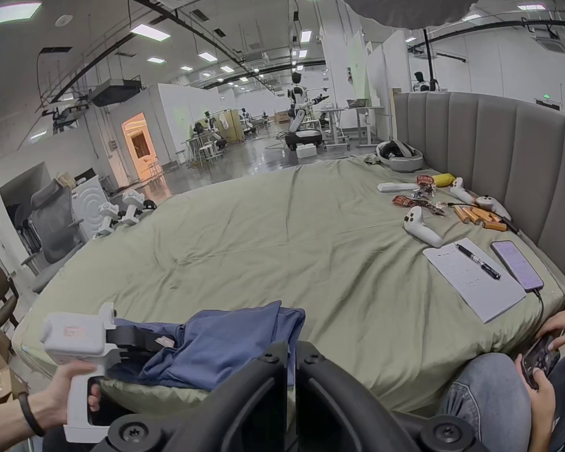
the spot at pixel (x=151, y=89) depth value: 557.3 centimeters
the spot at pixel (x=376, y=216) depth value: 57.7 centimeters
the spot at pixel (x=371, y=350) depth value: 26.2 centimeters
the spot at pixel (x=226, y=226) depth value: 70.4 centimeters
